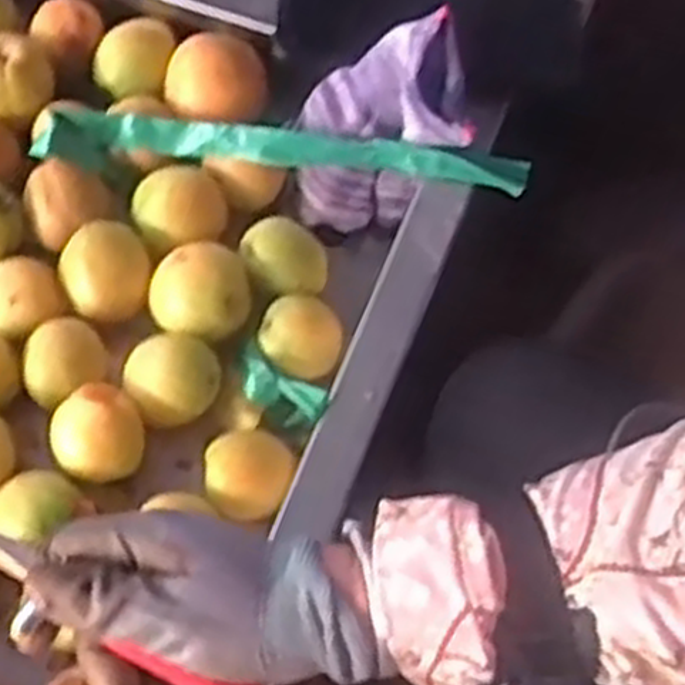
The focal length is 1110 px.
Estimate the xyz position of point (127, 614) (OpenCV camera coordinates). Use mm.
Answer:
(-79, 100, 400)

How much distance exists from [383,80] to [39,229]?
0.198 meters

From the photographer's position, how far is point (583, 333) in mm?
1194

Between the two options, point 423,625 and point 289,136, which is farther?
point 289,136

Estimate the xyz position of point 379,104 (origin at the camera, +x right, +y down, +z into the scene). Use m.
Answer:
(0.018, -0.126, 0.595)

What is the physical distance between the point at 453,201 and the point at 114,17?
0.233 metres

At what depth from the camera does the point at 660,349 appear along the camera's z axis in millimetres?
1227

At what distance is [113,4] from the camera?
0.641 metres

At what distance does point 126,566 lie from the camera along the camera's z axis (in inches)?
16.31

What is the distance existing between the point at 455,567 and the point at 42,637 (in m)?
0.163

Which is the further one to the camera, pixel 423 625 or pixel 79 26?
pixel 79 26

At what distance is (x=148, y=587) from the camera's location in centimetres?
40.5

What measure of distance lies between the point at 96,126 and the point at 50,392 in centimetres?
15.0

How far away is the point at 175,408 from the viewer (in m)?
0.540

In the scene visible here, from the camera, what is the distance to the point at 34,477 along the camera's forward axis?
513 millimetres

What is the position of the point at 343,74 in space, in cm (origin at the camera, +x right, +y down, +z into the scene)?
(0.0, -14.2, 59.5)

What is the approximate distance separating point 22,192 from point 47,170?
3.3 cm

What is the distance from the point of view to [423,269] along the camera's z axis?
0.565 metres

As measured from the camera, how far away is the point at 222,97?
0.609 m

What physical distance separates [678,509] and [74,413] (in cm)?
27.6
